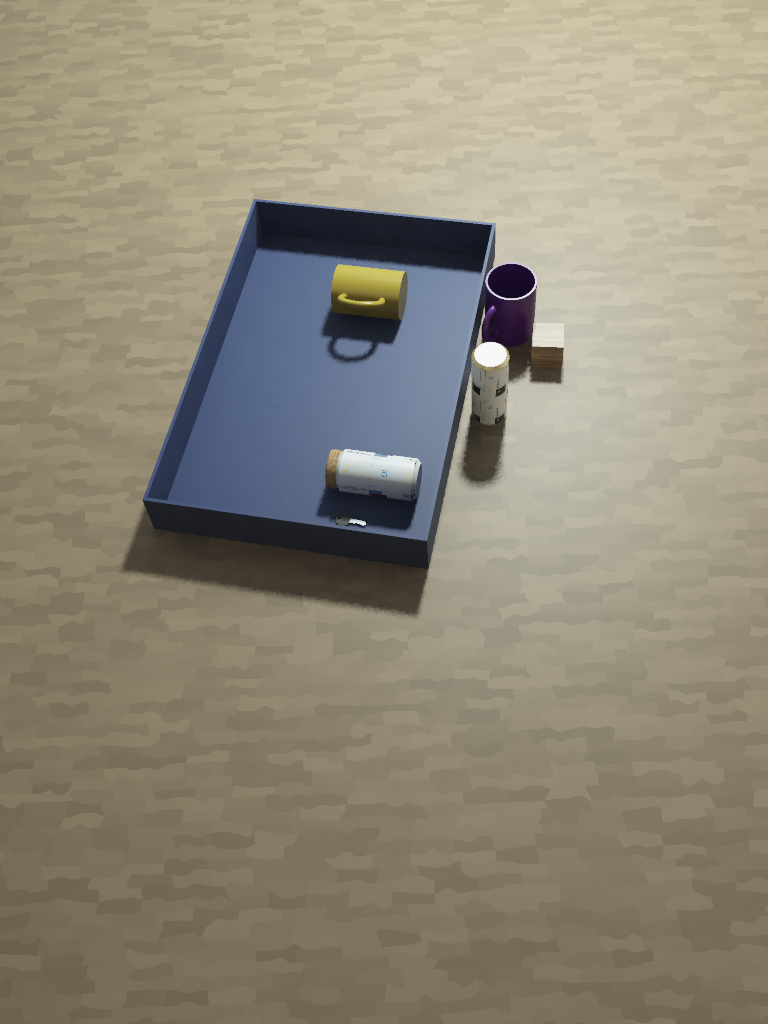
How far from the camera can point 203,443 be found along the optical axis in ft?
5.900

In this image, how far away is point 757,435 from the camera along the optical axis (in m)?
1.751

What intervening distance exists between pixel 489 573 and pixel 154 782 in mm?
523

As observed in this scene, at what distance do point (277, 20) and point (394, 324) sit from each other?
0.833 meters

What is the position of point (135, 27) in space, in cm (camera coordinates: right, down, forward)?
(-48.9, -95.4, 236.7)

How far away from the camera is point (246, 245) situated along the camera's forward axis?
6.405 feet

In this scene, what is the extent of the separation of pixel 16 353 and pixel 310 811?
2.981 feet

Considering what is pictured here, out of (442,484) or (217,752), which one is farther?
(442,484)

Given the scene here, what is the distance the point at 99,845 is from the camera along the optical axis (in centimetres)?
147.7

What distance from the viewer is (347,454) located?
169.8 cm

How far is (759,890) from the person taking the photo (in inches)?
55.18

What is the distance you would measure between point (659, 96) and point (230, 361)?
3.087 feet

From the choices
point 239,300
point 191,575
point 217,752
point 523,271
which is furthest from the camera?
point 239,300

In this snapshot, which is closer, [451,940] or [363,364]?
[451,940]

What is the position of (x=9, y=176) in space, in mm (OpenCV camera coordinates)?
(-670, -600, 2151)

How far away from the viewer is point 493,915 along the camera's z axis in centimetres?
140.4

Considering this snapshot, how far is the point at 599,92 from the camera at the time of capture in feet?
7.155
